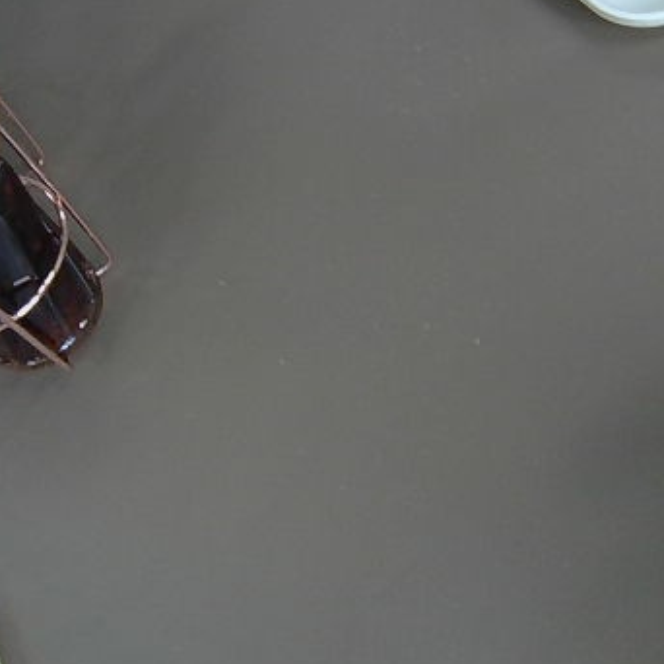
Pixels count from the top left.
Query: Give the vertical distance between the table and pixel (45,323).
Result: Relative to the table, the height of pixel (45,323) is 4.1cm.
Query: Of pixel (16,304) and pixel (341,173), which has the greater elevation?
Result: Of pixel (16,304) and pixel (341,173), pixel (16,304) is higher.
